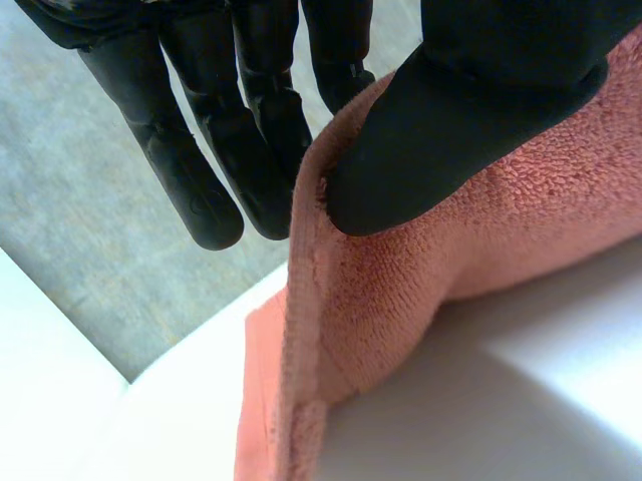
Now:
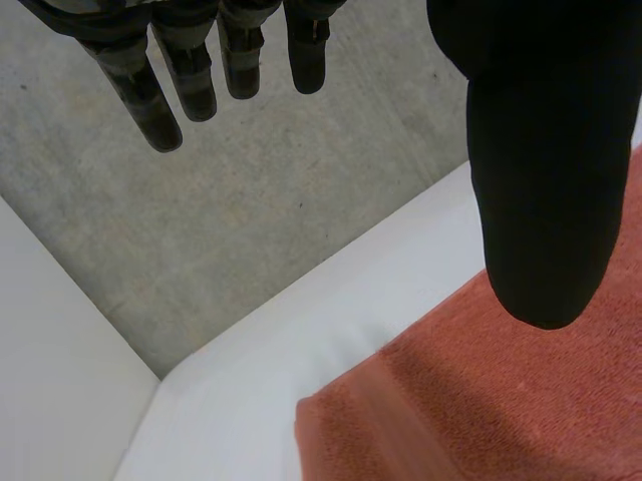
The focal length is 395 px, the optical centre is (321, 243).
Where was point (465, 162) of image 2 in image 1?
hidden
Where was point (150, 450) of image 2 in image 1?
out of view
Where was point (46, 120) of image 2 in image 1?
out of view
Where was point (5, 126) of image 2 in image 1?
out of view
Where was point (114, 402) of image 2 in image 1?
out of view
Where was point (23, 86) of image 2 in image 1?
out of view
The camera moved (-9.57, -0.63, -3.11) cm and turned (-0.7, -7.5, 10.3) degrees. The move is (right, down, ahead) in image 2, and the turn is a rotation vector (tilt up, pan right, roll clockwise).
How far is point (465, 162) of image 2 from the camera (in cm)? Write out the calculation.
Same point in image 1: hidden, so can't triangulate
Estimated depth ≈ 67.9 cm
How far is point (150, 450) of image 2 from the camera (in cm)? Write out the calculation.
Same point in image 1: out of view, so can't triangulate
Estimated depth ≈ 42.8 cm
